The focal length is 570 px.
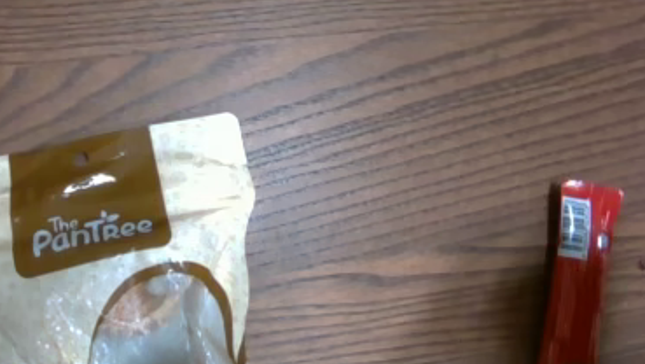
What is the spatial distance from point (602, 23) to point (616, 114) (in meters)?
0.055

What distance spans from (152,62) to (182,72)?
0.016m

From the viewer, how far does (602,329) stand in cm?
34.5

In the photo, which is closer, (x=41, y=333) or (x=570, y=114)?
(x=41, y=333)

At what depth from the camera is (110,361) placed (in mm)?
244

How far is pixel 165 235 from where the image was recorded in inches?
9.88

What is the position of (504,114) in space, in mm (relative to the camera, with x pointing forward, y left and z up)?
(340, -101, 38)

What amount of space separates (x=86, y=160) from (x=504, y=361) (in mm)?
246

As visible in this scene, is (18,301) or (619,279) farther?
(619,279)

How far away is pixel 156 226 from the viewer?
0.252m

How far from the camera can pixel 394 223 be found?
1.029 feet

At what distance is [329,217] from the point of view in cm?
30.3

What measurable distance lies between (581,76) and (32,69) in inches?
12.08

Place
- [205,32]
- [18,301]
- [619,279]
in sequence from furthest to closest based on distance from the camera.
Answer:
[619,279] → [205,32] → [18,301]

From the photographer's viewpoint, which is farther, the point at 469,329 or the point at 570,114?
the point at 570,114

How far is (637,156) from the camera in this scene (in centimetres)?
36.3

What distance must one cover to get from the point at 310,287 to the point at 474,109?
13.7cm

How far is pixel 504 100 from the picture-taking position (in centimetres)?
34.1

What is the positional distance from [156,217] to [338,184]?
0.100m

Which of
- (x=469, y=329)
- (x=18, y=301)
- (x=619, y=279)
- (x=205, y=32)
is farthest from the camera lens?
(x=619, y=279)

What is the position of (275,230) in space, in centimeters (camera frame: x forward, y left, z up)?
(29.4, 2.5, -2.5)

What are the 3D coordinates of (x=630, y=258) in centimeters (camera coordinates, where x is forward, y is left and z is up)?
(35.5, -17.6, -4.4)

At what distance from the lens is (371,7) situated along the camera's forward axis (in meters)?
0.323
